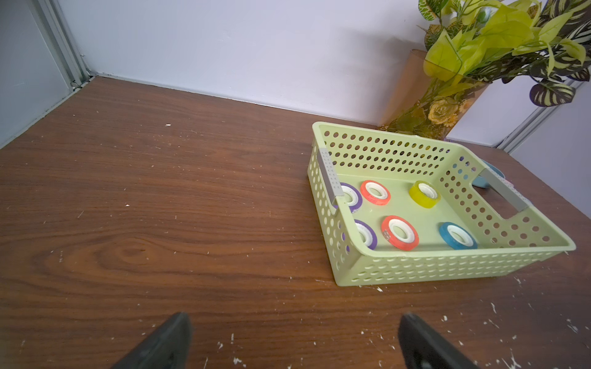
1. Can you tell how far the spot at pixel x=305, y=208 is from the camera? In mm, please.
307 millimeters
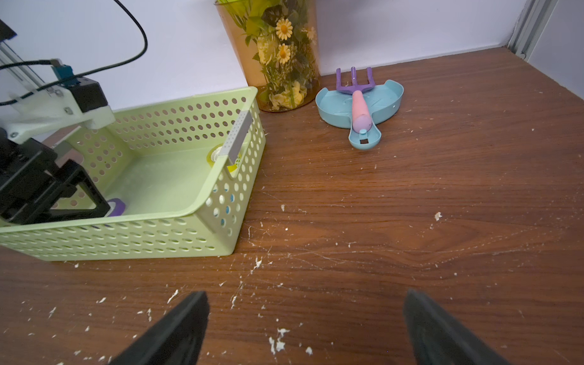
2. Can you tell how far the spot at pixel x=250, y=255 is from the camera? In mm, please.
233 millimeters
